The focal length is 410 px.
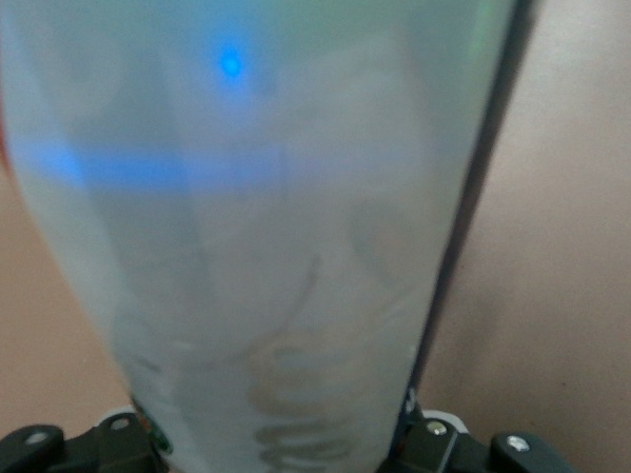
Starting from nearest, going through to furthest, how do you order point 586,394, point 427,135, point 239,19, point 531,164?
point 239,19
point 427,135
point 586,394
point 531,164

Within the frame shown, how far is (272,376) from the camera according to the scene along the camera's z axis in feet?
0.373

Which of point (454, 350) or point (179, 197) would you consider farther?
point (454, 350)

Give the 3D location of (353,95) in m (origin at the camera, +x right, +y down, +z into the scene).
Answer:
(0.012, -0.044, 0.128)

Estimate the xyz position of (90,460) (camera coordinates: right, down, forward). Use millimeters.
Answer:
(-48, 48, 85)

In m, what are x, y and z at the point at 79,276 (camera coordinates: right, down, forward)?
(-0.076, 0.013, 0.131)

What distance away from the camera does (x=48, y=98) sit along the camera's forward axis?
0.115m

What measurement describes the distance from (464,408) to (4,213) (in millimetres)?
331

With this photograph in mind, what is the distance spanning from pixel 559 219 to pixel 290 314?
0.276m

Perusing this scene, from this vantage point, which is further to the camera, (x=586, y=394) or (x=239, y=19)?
(x=586, y=394)

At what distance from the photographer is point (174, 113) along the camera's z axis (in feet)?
0.376

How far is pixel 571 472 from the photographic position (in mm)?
81

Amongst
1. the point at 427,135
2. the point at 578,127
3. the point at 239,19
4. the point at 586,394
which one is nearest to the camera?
the point at 239,19

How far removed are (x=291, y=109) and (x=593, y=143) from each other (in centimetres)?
38.6

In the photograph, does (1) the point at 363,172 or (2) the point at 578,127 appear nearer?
(1) the point at 363,172

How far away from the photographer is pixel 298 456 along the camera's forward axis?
0.376 feet

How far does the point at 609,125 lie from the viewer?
1.357 ft

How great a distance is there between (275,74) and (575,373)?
22.3 centimetres

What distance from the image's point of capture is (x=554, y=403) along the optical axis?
210 millimetres

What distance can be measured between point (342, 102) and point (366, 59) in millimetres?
16

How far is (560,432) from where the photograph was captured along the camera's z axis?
200mm

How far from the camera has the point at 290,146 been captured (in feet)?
0.397

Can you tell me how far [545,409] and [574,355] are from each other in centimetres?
4.2
